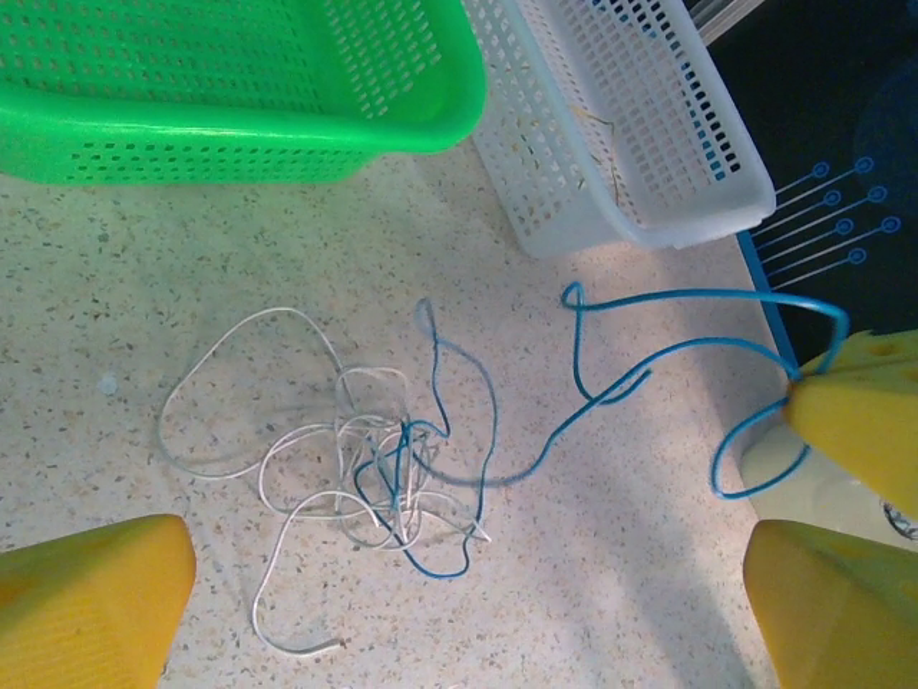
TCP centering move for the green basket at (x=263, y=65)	126 millimeters left and 70 millimeters up
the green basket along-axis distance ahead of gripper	308 millimeters
